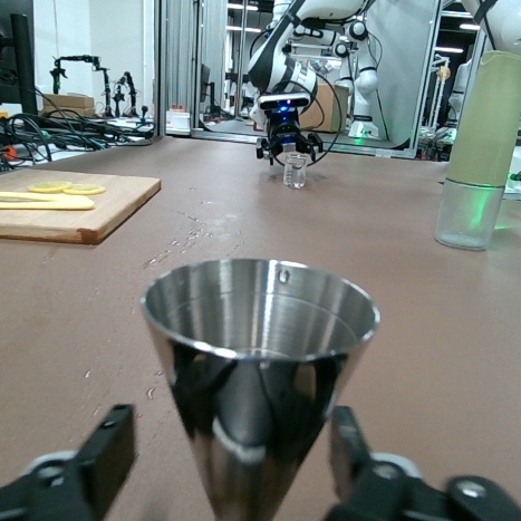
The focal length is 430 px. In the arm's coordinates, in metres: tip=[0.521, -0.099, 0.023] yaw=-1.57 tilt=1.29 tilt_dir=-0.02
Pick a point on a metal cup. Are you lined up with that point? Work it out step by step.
Metal cup: pixel (260, 341)
Spot straight below the gripper: (229, 493)
Error right in the picture: about 0.006 m
Error up in the picture: about -0.047 m, ignoring height (the point only appears above the landing spot because of the viewpoint)
Picture right, in the arm's axes = (cos(yaw), sin(yaw)) = (cos(-1.57), sin(-1.57)) = (0.001, -1.000)
Picture up, in the arm's axes = (-sin(yaw), cos(yaw)) = (1.000, 0.001)
Move = error right * picture right + error up * picture up = 0.006 * (0.001, -1.000) + (-0.047) * (1.000, 0.001) = (-0.047, -0.006) m
New position = tip + move = (0.521, -0.099) + (-0.047, -0.006) = (0.474, -0.105) m
Distance to move = sqrt((-0.047)^2 + (-0.006)^2) = 0.047 m
Lined up (within 0.02 m)? 0.047 >= 0.02, so no
